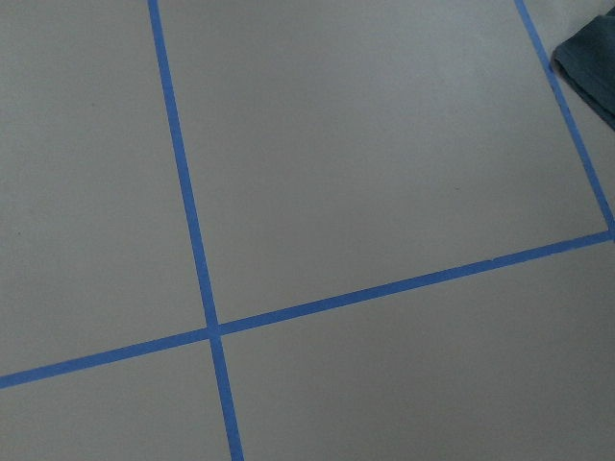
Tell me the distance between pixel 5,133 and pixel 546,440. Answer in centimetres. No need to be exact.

~58 centimeters

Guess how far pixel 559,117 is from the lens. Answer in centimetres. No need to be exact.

Around 47 centimeters.

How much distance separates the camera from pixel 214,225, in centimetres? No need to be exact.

I'd estimate 42 centimeters.

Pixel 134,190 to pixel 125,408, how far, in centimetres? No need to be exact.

Approximately 20 centimeters.

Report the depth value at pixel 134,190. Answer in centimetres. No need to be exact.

43 centimeters.

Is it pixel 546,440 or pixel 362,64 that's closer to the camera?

Pixel 546,440, I think.

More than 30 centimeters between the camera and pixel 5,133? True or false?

true

